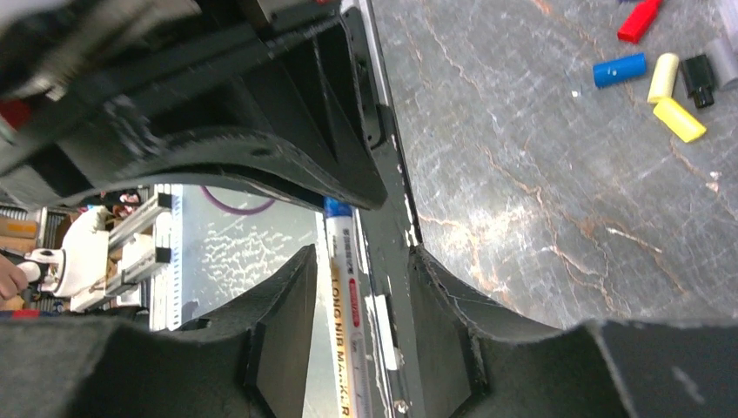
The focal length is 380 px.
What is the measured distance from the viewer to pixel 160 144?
3.14 inches

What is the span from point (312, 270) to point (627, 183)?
0.798 ft

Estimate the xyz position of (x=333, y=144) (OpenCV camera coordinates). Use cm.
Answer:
(-1.3, -2.5, 14.6)

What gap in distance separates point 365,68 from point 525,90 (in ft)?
0.619

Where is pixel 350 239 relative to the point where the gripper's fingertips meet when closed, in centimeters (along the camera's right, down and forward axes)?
(-0.6, -0.5, 1.1)

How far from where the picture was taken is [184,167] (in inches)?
4.36

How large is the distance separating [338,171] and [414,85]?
28.2cm

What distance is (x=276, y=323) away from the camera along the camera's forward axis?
3.06 inches

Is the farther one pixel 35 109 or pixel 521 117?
pixel 521 117

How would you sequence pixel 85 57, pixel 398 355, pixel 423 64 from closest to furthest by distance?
1. pixel 85 57
2. pixel 398 355
3. pixel 423 64

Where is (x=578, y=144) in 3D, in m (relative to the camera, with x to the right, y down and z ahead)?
(0.162, -0.050, 0.286)

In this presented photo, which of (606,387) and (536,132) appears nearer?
(606,387)

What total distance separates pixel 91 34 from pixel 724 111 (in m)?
0.324

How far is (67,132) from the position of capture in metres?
0.077

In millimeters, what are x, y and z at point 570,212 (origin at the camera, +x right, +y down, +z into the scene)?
(153, 1, 281)

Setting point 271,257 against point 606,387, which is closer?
point 606,387

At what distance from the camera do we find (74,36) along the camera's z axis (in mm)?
70

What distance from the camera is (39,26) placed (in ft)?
0.215

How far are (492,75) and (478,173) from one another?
92mm

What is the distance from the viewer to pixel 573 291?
0.889ft

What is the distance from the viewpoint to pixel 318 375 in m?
0.408

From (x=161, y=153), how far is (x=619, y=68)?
304 mm

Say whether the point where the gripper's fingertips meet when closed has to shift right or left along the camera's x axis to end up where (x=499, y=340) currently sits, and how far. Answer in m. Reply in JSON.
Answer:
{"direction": "right", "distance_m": 0.018}

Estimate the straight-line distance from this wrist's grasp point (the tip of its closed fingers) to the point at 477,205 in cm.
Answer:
20.6

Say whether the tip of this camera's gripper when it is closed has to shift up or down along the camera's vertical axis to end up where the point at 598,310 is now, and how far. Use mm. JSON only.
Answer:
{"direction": "down", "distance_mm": 53}

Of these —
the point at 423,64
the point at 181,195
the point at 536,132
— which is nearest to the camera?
the point at 536,132

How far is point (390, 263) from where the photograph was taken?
1.239 feet
